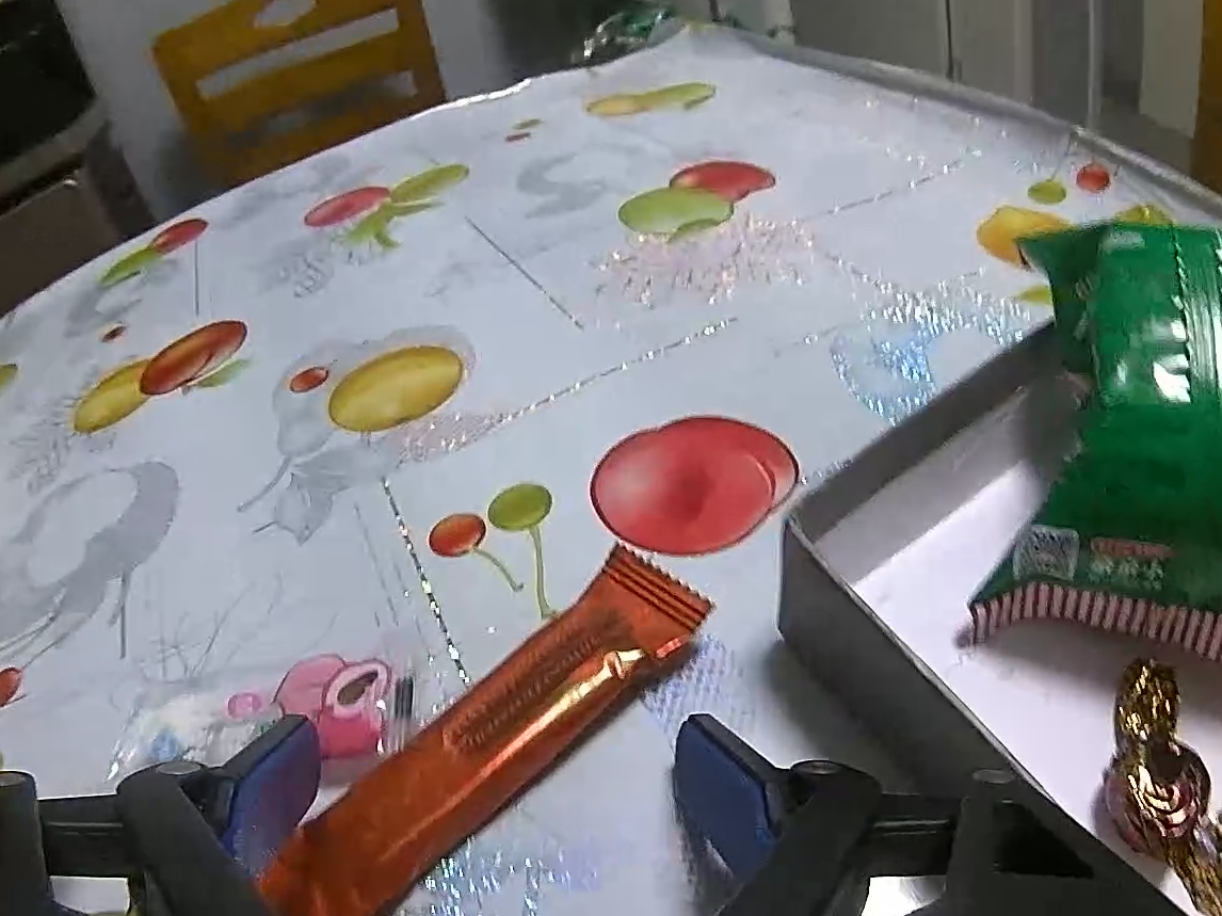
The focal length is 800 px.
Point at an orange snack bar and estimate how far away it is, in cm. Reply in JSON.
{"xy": [504, 725], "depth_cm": 16.7}
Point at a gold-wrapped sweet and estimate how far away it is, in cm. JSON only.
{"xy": [1166, 768], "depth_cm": 11.0}
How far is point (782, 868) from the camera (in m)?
0.071
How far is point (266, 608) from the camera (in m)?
0.230
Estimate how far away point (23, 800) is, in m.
0.078
